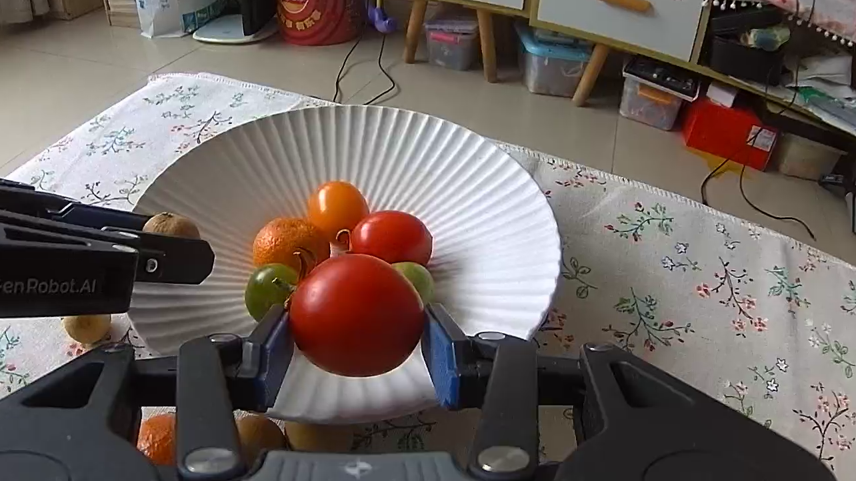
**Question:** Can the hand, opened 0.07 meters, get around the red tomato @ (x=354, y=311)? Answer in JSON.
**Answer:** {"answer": true}

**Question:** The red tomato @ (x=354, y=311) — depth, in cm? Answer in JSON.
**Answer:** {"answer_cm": 12.1}

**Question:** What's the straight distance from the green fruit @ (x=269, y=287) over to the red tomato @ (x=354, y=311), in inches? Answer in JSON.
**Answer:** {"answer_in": 3.5}

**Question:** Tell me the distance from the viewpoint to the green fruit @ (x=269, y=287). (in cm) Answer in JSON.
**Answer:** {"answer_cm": 20.1}

